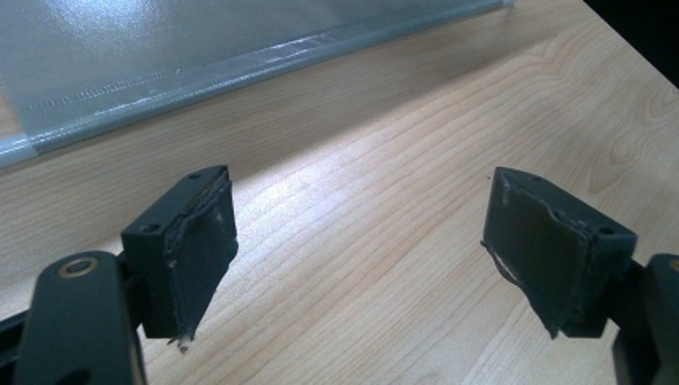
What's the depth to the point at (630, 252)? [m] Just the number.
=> 0.068
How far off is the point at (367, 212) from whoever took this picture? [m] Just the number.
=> 0.206
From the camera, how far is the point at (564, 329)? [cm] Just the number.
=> 7.6
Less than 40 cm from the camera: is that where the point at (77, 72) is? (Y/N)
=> Y
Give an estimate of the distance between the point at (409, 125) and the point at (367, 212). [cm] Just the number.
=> 8.1
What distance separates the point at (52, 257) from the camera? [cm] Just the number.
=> 14.6
